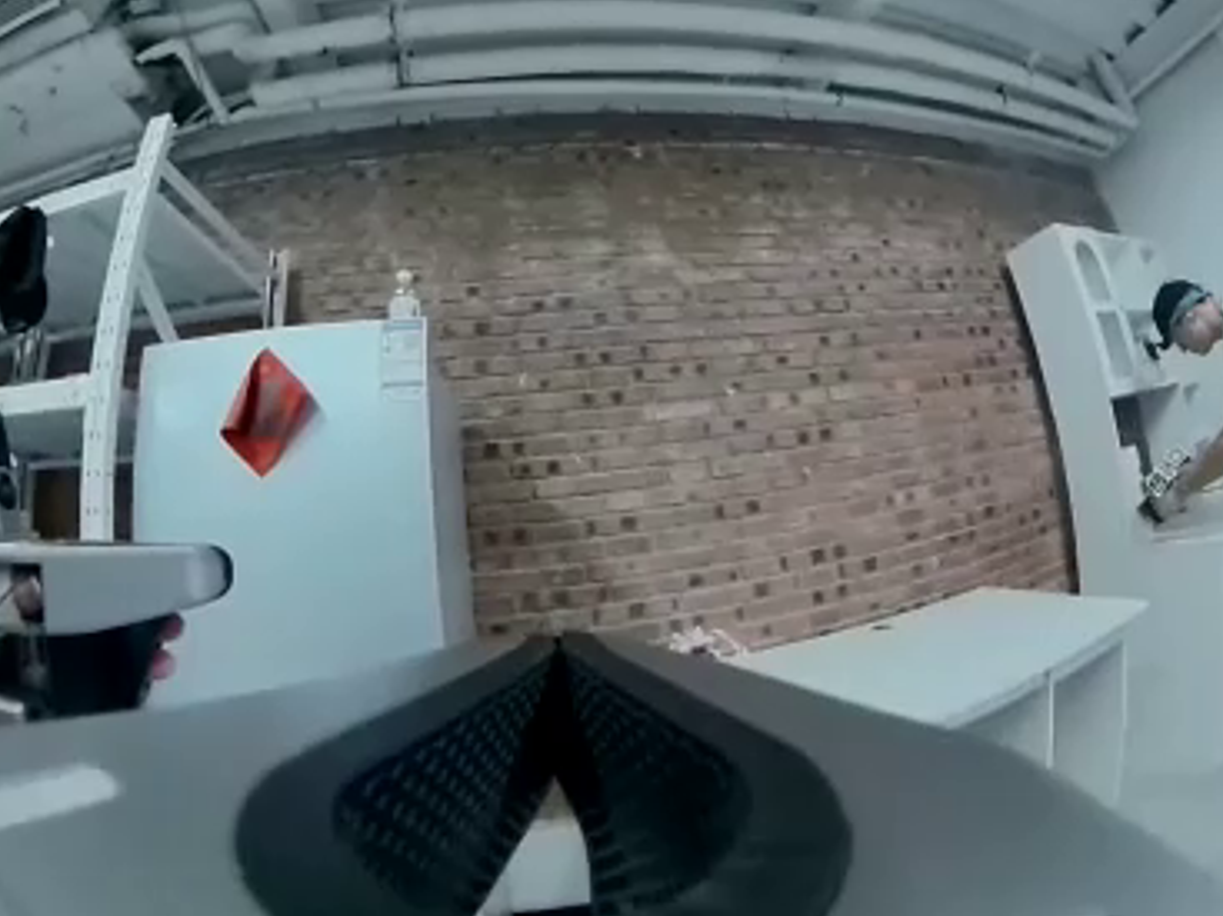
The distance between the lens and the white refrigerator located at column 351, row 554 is 26.4 in.
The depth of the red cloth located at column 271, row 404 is 27.9 in.
